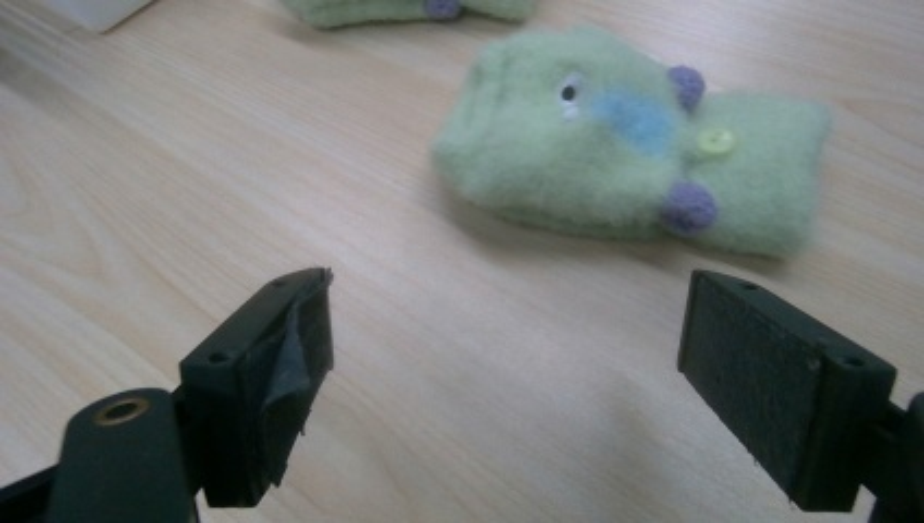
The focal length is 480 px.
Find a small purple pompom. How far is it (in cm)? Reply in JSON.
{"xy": [687, 212], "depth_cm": 13.6}
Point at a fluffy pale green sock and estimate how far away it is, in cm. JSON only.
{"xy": [589, 144], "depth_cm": 13.8}
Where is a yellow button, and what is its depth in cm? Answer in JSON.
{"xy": [718, 138], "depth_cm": 14.9}
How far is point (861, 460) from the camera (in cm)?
6.4
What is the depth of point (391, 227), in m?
0.16
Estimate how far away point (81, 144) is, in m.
0.18
